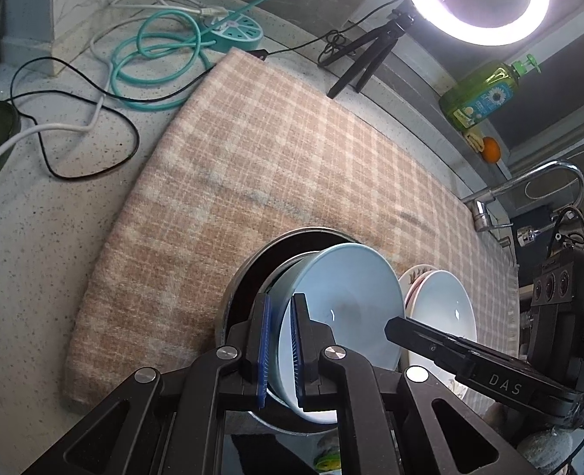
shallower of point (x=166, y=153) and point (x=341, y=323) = point (x=341, y=323)
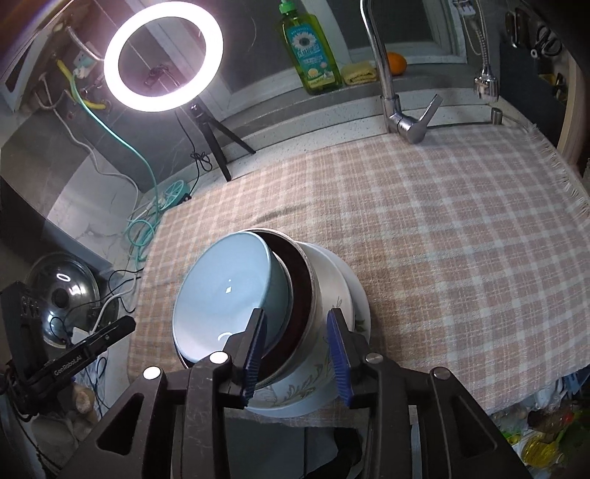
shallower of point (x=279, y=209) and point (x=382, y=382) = point (x=382, y=382)
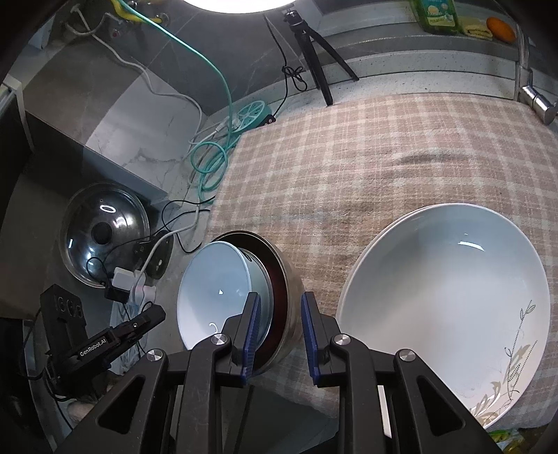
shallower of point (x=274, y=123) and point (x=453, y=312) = point (x=453, y=312)
